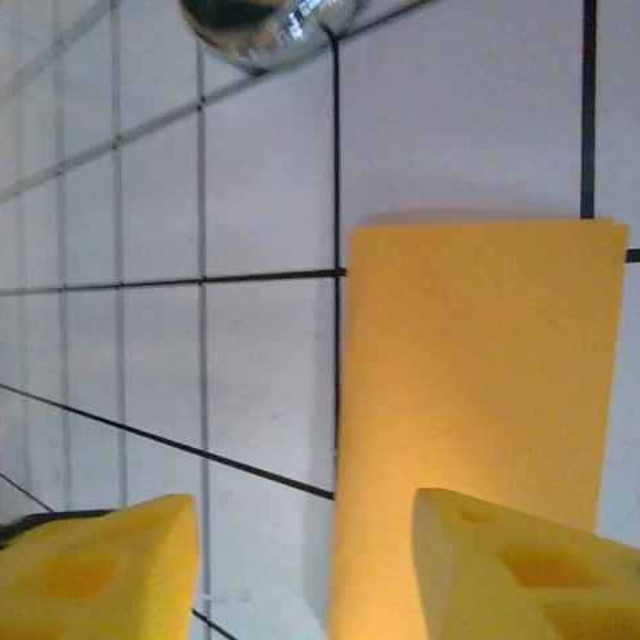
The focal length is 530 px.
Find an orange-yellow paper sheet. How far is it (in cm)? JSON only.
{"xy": [483, 326], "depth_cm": 18.4}
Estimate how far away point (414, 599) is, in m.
0.207
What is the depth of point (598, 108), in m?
0.156
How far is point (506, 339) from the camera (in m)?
0.179
